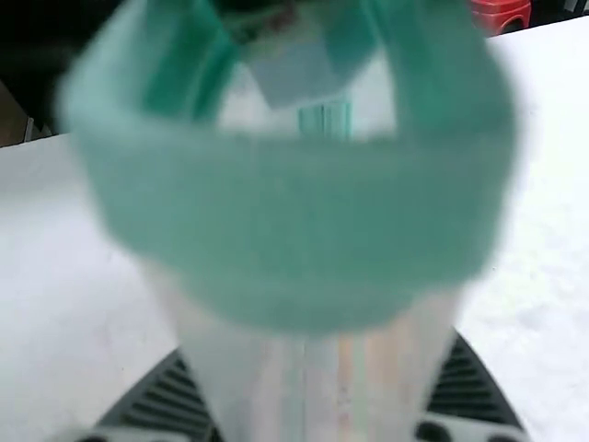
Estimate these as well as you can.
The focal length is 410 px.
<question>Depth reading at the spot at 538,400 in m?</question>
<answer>0.215m.</answer>
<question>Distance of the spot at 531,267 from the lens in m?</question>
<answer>0.274m.</answer>
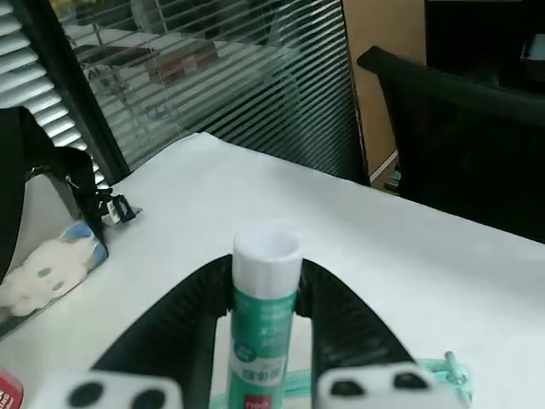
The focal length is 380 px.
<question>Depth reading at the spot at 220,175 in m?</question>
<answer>0.668m.</answer>
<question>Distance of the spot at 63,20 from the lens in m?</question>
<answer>0.604m.</answer>
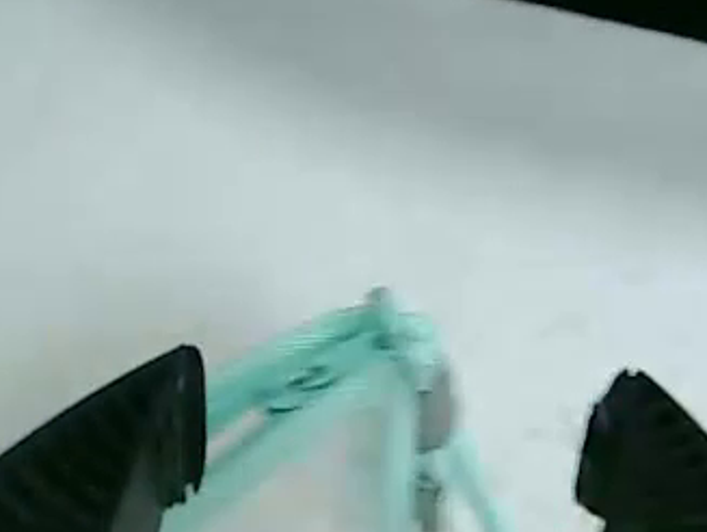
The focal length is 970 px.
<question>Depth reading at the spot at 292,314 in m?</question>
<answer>0.427m.</answer>
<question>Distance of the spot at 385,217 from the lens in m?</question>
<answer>0.449m.</answer>
